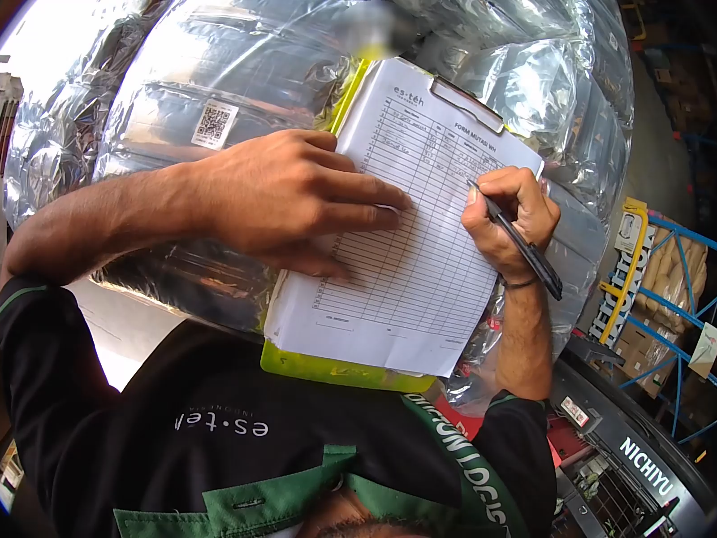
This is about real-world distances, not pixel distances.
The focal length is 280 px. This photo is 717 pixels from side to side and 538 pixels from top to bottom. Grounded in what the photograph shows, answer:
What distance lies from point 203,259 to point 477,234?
0.821 ft

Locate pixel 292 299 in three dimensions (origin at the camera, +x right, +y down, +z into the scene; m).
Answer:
(-0.060, 0.027, 0.245)

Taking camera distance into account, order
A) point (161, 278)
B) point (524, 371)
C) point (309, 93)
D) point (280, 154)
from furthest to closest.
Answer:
point (524, 371) → point (161, 278) → point (309, 93) → point (280, 154)

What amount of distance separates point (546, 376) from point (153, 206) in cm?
46.0

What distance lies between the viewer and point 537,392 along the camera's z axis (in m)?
0.29

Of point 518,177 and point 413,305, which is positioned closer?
point 518,177

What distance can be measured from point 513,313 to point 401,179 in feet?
0.66

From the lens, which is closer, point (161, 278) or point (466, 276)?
point (161, 278)

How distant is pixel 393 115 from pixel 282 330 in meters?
0.22

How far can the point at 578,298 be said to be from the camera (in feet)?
1.23

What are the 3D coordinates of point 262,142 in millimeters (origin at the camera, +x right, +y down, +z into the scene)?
(-64, -85, 164)

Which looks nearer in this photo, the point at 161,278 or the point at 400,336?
the point at 161,278

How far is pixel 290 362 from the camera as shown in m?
0.28

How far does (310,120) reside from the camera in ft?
0.67

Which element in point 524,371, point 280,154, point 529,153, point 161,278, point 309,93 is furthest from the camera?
point 524,371

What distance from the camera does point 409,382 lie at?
32.8cm

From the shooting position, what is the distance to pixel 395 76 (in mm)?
197

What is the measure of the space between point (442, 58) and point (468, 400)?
0.68 m

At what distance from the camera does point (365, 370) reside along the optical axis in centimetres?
30.8

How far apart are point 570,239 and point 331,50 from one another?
0.41 metres

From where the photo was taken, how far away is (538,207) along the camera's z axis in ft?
0.62

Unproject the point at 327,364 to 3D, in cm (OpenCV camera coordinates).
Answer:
(-3.5, 10.7, 29.6)

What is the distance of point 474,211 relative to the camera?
0.723ft
